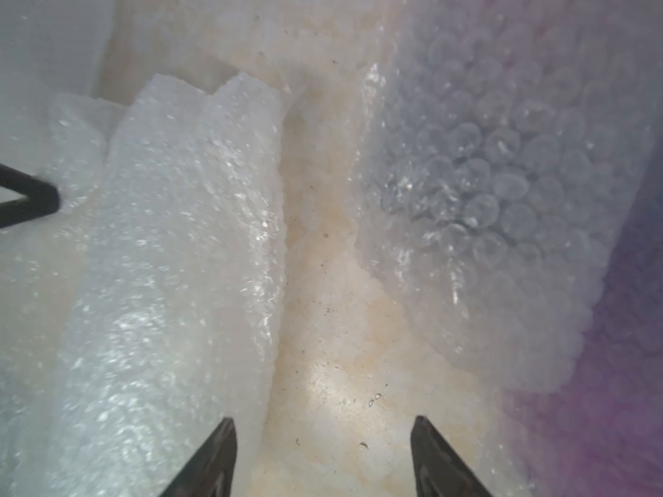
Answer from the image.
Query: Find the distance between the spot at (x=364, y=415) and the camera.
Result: 19.8 centimetres
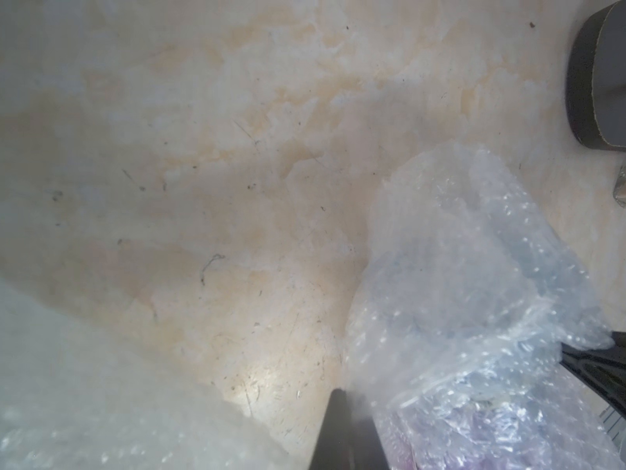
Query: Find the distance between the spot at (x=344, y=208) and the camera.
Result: 15.8 centimetres
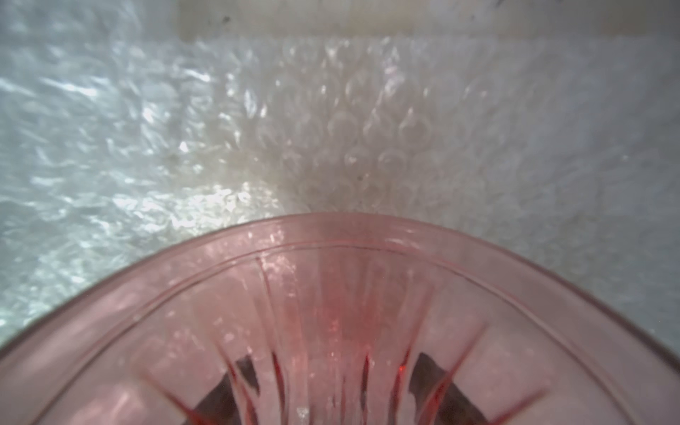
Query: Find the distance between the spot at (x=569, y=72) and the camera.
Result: 6.8 centimetres
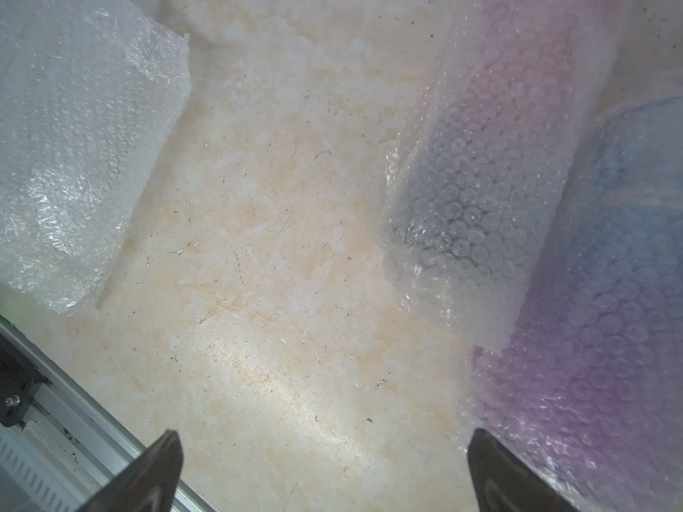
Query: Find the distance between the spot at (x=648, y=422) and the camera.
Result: 14.9 centimetres
